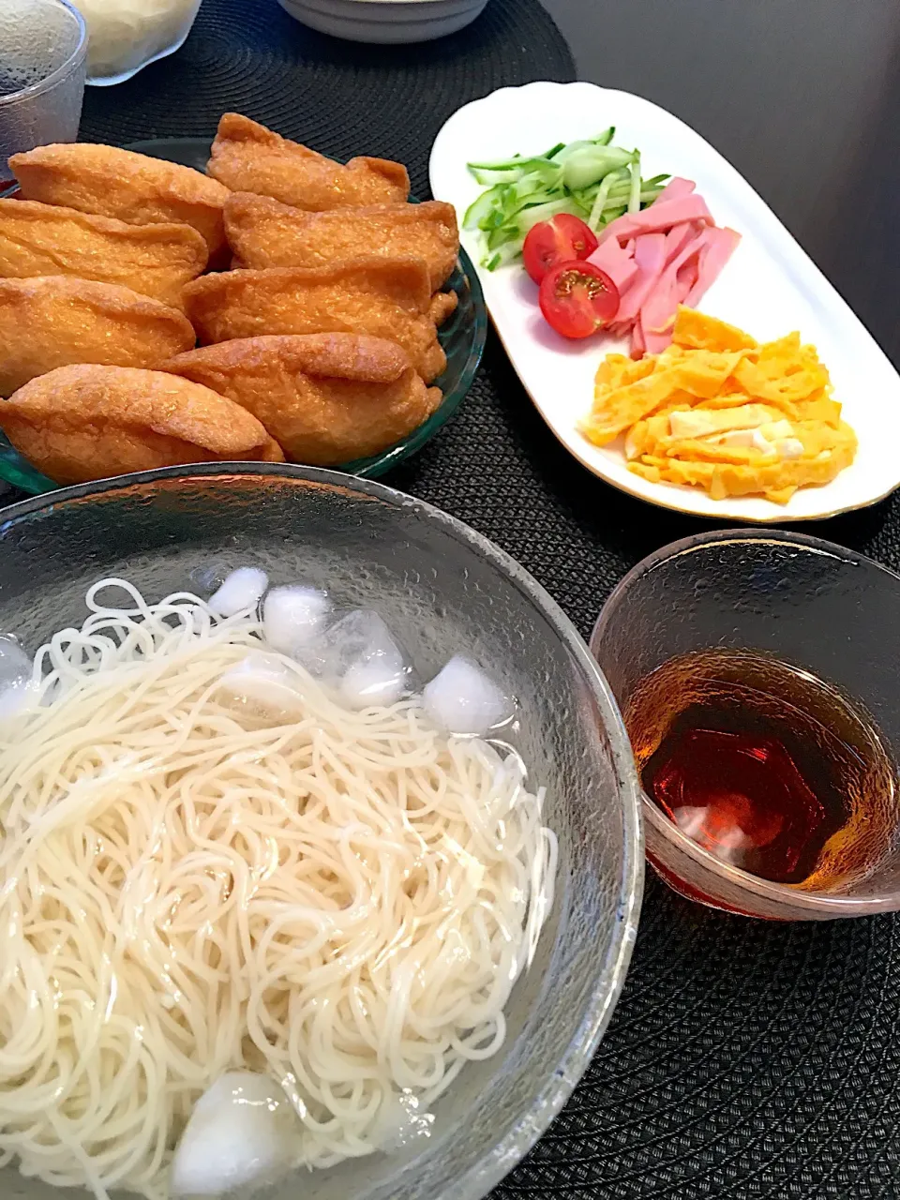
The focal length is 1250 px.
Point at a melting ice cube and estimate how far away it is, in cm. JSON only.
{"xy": [359, 660], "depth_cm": 34.1}
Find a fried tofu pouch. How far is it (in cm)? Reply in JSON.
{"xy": [317, 391], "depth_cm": 38.5}
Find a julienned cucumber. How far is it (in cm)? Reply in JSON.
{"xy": [555, 191], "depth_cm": 50.7}
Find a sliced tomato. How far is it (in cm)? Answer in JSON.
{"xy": [578, 299], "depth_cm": 46.1}
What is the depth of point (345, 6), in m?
0.572
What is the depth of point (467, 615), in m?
0.336
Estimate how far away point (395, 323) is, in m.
0.407
